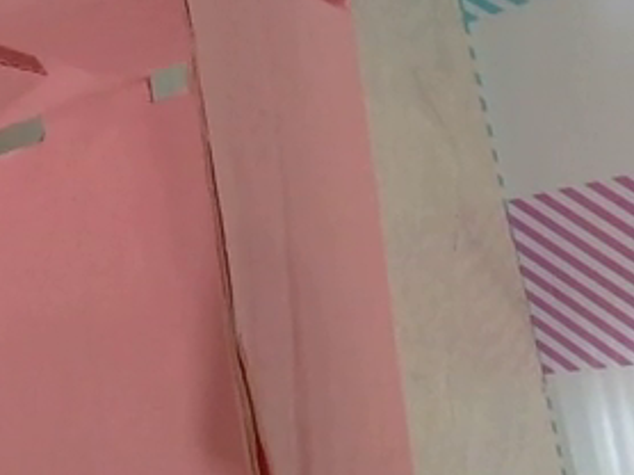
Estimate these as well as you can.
Operator: If you measured from the camera, how much farther would the spot at <550, 129> be than the paper box located at <99, 334>?
[A] 2.6 cm
[B] 12.3 cm
[C] 5.6 cm
[D] 26.9 cm
Robot: D
Operator: which is nearer, the spot at <151, 142> or the spot at <518, 37>
[A] the spot at <151, 142>
[B] the spot at <518, 37>
Robot: A
Operator: Need depth of the spot at <628, 389> from the camera.
[A] 9.8 cm
[B] 42.3 cm
[C] 20.4 cm
Robot: B
Operator: Along the viewing direction, how far away is the spot at <315, 147>?
[A] 5.8 cm
[B] 23.7 cm
[C] 11.7 cm
Robot: C
Operator: Calculate the distance from the paper box located at <99, 334> to the spot at <226, 92>.
[A] 9.5 cm
[B] 4.8 cm
[C] 6.8 cm
Robot: C
Operator: Depth estimate for the spot at <226, 92>, please.
[A] 15.8 cm
[B] 10.2 cm
Robot: B
